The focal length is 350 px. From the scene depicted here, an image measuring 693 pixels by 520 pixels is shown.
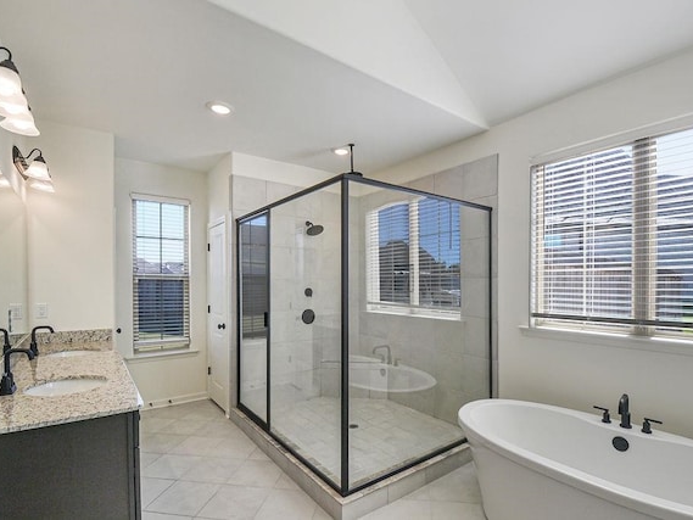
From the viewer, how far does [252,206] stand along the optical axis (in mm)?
3668

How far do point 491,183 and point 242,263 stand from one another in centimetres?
247

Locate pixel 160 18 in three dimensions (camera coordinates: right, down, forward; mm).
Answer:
(-885, -1146, 1688)

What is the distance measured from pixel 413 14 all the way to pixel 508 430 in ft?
9.26

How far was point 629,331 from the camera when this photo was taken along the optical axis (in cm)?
217

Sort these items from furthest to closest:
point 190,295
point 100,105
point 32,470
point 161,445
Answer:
1. point 190,295
2. point 161,445
3. point 100,105
4. point 32,470

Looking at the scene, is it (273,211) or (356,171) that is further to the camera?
(356,171)

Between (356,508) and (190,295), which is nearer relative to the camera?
(356,508)

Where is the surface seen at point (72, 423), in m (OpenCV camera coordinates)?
(-1.09, 0.65, 1.42)

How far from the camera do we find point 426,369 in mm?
2983

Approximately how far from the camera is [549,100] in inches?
98.3

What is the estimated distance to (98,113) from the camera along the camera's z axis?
2.66 m

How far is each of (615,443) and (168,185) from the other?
14.7 feet

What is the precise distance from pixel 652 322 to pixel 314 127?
2.68 metres

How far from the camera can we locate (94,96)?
2.41 metres

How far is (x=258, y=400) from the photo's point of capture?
3.29 m

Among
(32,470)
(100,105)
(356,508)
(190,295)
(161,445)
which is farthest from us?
(190,295)

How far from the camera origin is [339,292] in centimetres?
239

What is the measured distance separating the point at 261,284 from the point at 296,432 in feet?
4.38

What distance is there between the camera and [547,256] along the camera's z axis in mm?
2589

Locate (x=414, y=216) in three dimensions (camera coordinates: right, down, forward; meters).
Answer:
(0.55, -0.35, 2.81)

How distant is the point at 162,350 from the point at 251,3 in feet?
11.6

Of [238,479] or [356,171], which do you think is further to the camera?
[356,171]
